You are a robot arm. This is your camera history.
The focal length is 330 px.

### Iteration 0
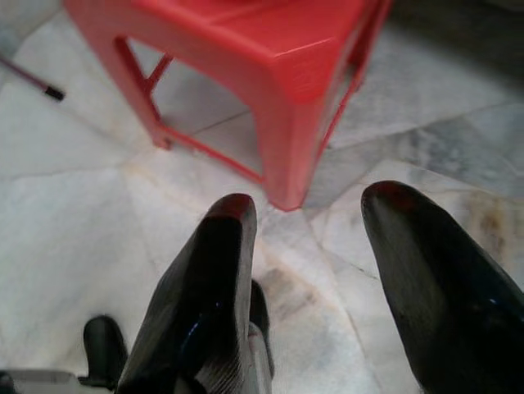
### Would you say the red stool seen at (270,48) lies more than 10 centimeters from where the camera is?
Yep


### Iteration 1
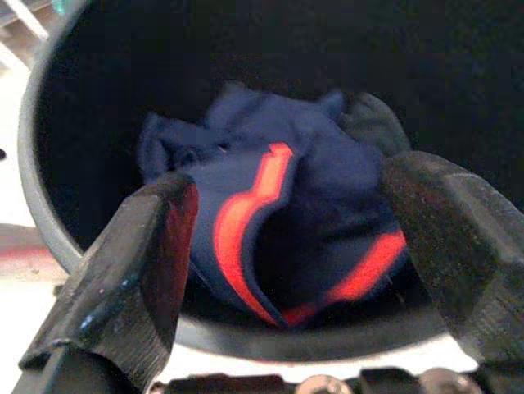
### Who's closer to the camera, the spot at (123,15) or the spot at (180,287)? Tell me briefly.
The spot at (180,287), it seems.

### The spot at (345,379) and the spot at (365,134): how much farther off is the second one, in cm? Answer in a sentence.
The gap is 29.0 centimeters.

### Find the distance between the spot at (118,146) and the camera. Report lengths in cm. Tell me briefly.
Depth: 28.2 centimeters.

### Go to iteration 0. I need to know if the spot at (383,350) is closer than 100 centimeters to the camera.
Yep

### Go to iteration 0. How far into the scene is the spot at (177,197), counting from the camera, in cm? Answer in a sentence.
Its depth is about 66.5 centimeters.

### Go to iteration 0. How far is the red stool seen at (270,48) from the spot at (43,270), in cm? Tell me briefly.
Around 66.2 centimeters.

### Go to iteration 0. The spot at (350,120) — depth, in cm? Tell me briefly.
Around 68.2 centimeters.

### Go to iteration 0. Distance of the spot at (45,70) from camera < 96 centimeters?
Yep

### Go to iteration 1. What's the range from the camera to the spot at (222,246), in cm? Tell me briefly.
Approximately 15.3 centimeters.

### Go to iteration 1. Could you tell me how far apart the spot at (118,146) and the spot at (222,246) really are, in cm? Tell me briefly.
~17.9 centimeters

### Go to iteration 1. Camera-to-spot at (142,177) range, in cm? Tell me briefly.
Approximately 30.8 centimeters.

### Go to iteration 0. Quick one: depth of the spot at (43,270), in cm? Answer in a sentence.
It's 65.0 centimeters away.

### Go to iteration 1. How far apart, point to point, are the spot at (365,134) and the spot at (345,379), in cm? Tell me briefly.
Roughly 32.0 centimeters.

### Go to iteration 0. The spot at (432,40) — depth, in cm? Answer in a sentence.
That's 73.6 centimeters.

